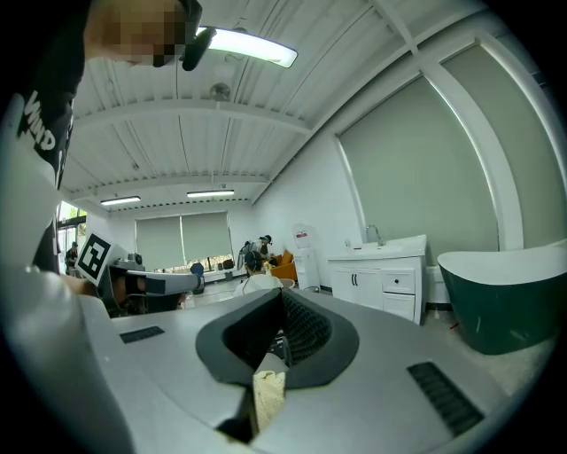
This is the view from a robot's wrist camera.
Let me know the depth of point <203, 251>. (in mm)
Point <203, 251> is at a depth of 3901 mm.
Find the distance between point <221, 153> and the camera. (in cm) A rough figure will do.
Point <221, 153> lies at roughly 228 cm from the camera.
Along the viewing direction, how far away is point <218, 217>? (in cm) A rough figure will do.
In camera coordinates, point <218, 217> has a depth of 427 cm.
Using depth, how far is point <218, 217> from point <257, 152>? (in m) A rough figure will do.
In the real scene, point <218, 217> and point <257, 152> are separated by 2.72 m, point to point.
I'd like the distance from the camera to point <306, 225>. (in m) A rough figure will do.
In this image, the depth of point <306, 225> is roughly 2.45 m.
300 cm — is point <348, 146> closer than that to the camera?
yes
